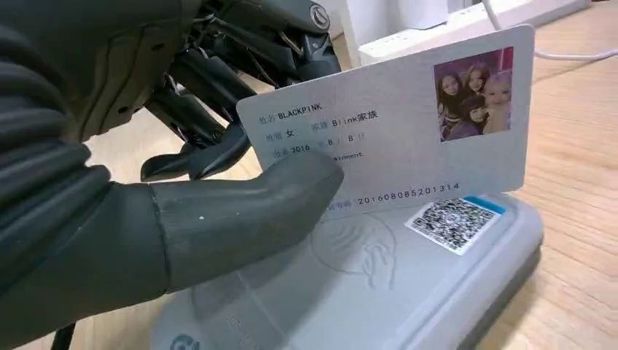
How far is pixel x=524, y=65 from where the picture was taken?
It's about 8.6 centimeters away.

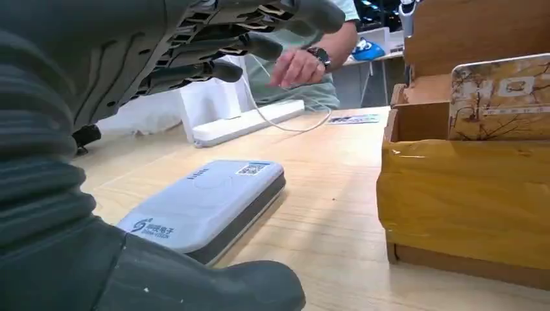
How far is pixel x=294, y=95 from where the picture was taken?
It's about 74.6 centimeters away.

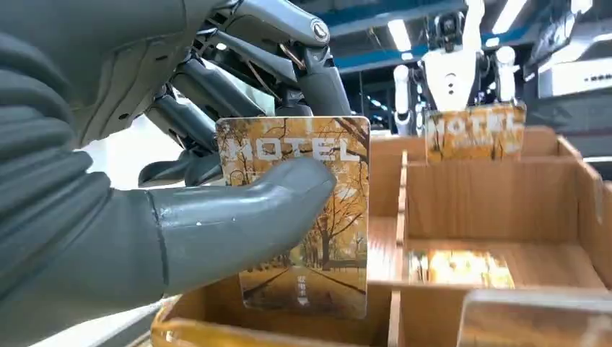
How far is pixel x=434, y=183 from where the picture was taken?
It's about 15.8 centimeters away.

